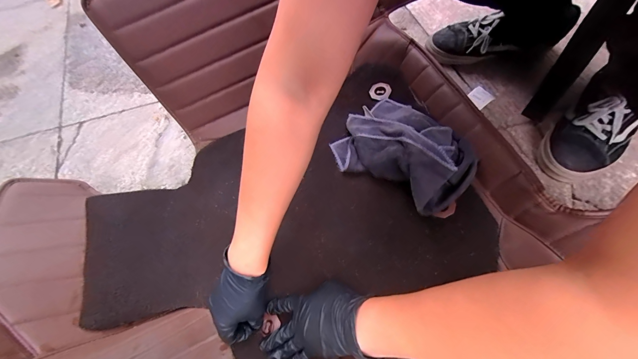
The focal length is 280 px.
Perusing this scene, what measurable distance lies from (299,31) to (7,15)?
1501 millimetres

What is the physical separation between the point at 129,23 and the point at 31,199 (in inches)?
12.55

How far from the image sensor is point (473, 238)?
41.7cm

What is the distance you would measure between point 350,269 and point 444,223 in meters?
0.16

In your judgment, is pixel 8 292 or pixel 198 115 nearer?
pixel 8 292

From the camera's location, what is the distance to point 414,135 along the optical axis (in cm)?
44.4

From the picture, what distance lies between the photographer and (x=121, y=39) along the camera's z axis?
444mm

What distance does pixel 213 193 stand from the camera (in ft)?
1.74

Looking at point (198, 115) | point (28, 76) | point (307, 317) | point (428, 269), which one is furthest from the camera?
point (28, 76)

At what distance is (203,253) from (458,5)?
0.77m

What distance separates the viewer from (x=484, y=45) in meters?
0.54

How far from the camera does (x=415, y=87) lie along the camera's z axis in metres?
0.54

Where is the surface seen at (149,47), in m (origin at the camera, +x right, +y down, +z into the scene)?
(-0.277, -0.215, 0.461)

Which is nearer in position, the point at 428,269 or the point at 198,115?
the point at 428,269

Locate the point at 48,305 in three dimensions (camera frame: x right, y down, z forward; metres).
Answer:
(-0.365, 0.169, 0.380)

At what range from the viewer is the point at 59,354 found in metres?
0.35

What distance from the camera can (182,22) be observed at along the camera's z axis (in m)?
0.45

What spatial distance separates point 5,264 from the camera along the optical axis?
1.258 feet

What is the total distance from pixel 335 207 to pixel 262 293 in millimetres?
176

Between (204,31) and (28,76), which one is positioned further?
(28,76)

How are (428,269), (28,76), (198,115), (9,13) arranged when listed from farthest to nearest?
(9,13) > (28,76) > (198,115) > (428,269)

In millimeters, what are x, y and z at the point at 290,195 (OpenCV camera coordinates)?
(-33, 18, 332)

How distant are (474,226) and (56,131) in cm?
98.8
